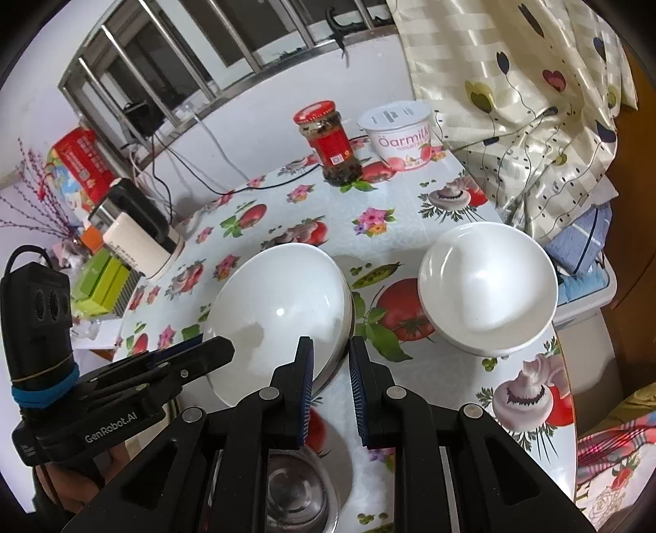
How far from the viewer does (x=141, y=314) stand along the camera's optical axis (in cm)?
45.5

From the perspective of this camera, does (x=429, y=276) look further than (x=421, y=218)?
No

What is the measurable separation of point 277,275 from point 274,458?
0.177 m

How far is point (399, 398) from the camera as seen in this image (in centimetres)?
7.5

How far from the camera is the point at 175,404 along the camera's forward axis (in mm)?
256

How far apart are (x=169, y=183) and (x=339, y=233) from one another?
0.670 metres

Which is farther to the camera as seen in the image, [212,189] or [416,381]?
[212,189]

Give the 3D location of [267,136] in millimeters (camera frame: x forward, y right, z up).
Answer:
(567, -155, 369)

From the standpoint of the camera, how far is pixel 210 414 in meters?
0.070

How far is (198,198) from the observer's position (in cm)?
71.9

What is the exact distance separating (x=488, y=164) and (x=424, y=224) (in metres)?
0.260

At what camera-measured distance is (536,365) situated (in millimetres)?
147

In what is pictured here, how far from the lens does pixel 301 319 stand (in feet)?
0.600

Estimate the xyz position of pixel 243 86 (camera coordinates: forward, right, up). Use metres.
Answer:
(0.457, -0.204, 0.469)

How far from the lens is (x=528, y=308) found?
0.506 ft

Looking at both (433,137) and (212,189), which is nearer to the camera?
(433,137)

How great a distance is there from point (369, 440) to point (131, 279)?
2.474ft
